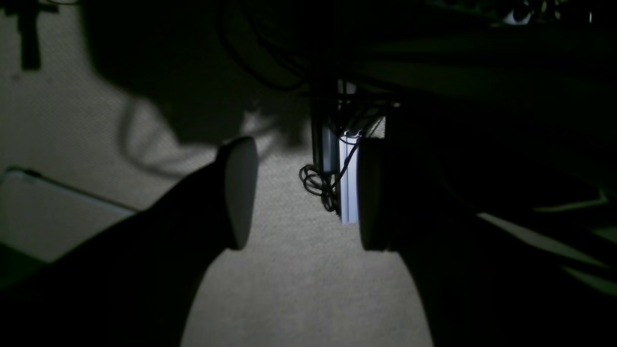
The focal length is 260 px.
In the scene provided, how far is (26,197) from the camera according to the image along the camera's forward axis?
65.9 centimetres

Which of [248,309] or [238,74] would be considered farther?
[248,309]

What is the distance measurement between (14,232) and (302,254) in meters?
0.794

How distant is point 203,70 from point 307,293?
700mm

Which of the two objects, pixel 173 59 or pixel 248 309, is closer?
pixel 173 59

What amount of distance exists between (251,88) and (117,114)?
0.312 m

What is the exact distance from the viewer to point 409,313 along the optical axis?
0.905 metres

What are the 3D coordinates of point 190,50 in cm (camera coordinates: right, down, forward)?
(-25.8, -26.2, 54.5)

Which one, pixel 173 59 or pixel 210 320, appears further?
pixel 210 320

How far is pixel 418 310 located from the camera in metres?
0.901

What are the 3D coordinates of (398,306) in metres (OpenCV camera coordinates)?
(0.290, 0.445, 0.889)

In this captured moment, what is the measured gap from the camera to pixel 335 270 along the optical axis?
80.8 centimetres

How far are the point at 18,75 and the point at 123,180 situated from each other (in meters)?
0.293

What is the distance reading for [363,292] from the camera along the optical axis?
853 millimetres

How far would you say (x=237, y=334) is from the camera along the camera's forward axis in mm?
902

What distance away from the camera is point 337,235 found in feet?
2.482

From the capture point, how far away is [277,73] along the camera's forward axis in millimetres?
572

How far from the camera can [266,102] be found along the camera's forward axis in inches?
23.49

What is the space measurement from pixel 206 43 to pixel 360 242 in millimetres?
635

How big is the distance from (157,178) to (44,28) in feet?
1.208

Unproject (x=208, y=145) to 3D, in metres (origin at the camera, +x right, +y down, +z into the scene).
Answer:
(-0.253, -0.073, 0.629)
